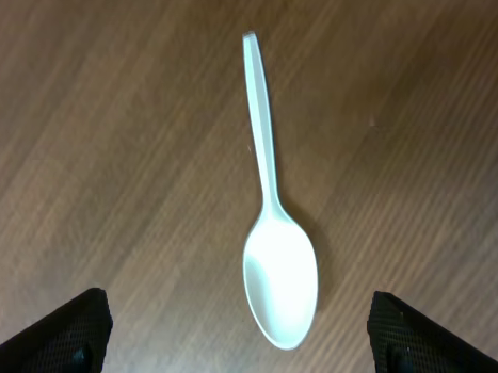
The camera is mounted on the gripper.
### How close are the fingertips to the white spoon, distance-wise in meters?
about 0.081 m

